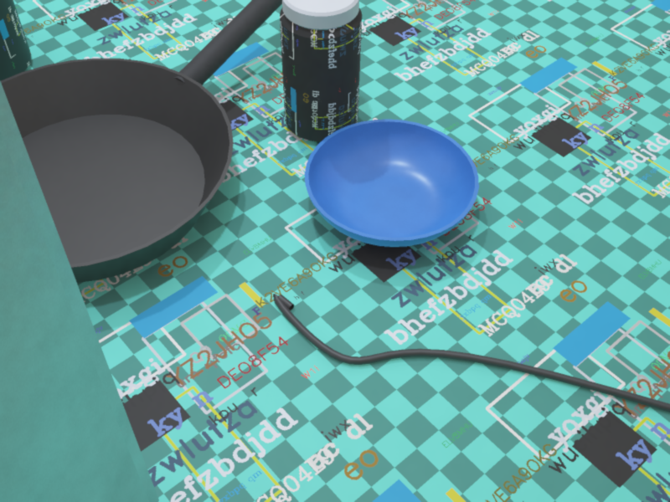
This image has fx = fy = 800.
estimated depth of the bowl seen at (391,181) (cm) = 65.8
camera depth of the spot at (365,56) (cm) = 77.7
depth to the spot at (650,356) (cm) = 55.3
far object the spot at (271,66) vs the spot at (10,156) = spot at (271,66)
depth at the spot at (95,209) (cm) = 63.4
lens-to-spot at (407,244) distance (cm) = 58.5
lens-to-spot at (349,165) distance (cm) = 66.1
